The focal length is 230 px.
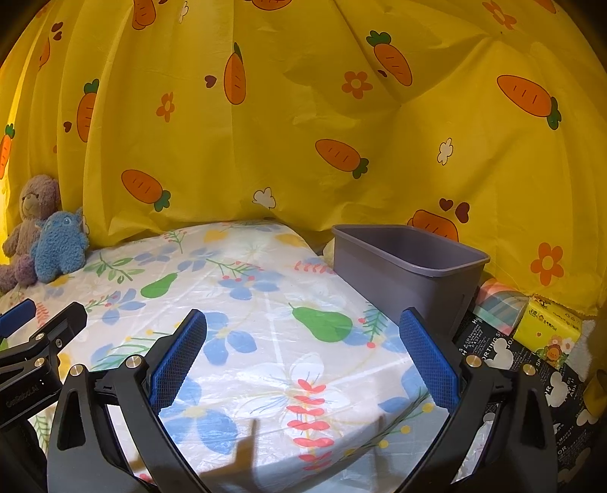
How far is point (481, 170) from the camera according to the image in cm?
38.2

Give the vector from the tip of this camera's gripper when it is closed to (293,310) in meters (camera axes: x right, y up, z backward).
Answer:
(-0.012, -0.048, -0.187)

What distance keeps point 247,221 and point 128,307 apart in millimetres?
388

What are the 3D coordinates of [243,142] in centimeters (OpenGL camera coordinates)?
(-13.0, 23.8, -48.0)

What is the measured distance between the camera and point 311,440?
145 millimetres

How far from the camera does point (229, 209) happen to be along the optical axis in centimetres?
57.7

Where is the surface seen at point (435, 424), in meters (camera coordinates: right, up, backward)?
(0.138, -0.182, -0.160)

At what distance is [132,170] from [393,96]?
0.756 meters

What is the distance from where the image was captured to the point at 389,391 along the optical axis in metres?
0.185

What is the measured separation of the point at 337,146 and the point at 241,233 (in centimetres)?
35.6

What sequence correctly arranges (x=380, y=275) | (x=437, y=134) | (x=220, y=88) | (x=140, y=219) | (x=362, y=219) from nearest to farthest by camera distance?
(x=380, y=275) → (x=220, y=88) → (x=437, y=134) → (x=140, y=219) → (x=362, y=219)

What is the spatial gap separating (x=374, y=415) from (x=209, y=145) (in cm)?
56.4

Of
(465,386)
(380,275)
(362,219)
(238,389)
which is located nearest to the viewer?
(465,386)

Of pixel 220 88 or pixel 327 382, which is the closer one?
pixel 327 382

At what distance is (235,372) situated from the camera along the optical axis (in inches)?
8.41

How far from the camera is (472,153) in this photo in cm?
38.8

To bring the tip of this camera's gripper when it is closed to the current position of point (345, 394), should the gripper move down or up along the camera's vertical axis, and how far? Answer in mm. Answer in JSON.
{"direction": "down", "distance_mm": 103}

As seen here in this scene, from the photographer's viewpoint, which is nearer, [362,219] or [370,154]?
[370,154]

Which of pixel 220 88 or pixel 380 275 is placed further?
pixel 220 88

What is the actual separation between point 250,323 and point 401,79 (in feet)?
2.172

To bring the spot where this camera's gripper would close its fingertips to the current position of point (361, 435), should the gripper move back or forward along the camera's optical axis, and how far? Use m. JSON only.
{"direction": "forward", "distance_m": 0.022}

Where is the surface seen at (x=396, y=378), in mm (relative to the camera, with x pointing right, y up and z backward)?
(98, -134, -200)

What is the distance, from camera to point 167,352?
0.071 m

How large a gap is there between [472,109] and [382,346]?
52.7 cm

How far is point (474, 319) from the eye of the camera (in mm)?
377

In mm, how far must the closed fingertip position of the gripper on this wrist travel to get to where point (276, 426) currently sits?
121

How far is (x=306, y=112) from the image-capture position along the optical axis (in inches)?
22.33
